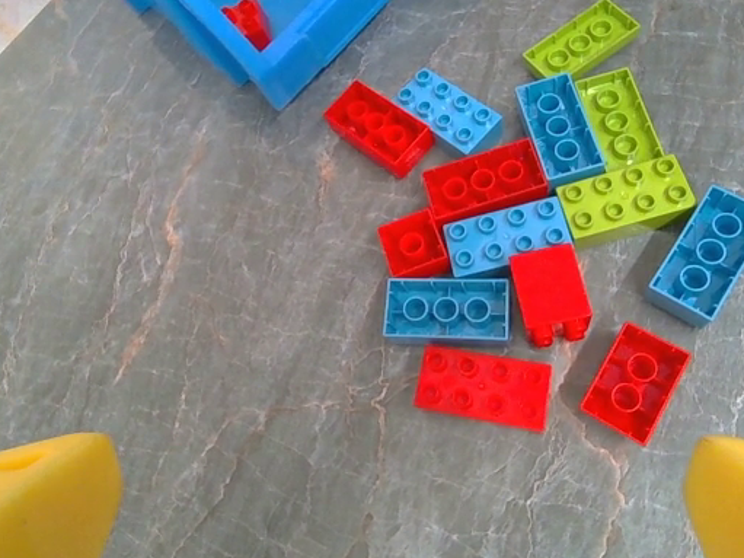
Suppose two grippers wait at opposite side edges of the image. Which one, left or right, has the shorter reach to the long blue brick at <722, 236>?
Right.
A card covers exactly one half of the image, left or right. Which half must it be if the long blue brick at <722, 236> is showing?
Left.
